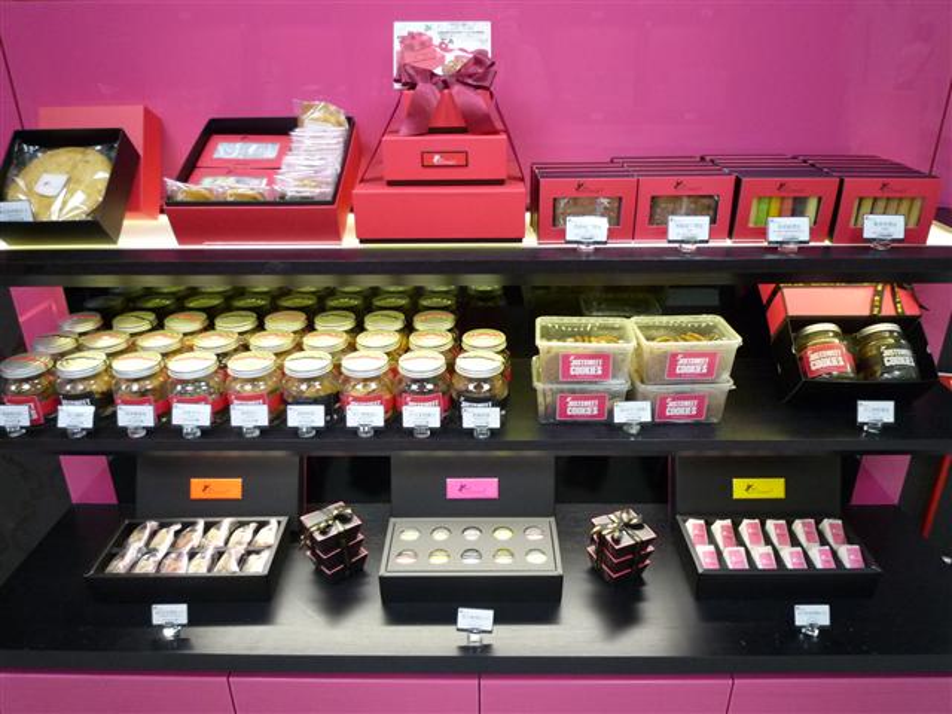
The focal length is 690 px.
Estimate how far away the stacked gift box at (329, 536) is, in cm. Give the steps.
Edge pixels: (323, 507), (348, 577)
Real span ≈ 15.5 cm
Span in pixels = √((348 − 323)² + (577 − 507)²) = 74 px
Depth = focal length × real span ÷ span in pixels = 690 × 15.5 ÷ 74 = 144.5 cm
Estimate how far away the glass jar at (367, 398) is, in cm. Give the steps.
Edge pixels: (367, 350), (366, 436)
Real span ≈ 15.2 cm
Span in pixels = √((367 − 366)² + (436 − 350)²) = 86 px
Depth = focal length × real span ÷ span in pixels = 690 × 15.2 ÷ 86 = 122.0 cm
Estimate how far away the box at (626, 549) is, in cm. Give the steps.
Edge pixels: (622, 508), (622, 582)
Real span ≈ 15.3 cm
Span in pixels = 582 − 508 = 74 px
Depth = focal length × real span ÷ span in pixels = 690 × 15.3 ÷ 74 = 142.7 cm
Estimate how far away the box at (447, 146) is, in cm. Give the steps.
Edge pixels: (379, 145), (511, 145)
Real span ≈ 22.1 cm
Span in pixels = 511 − 379 = 132 px
Depth = focal length × real span ÷ span in pixels = 690 × 22.1 ÷ 132 = 115.5 cm
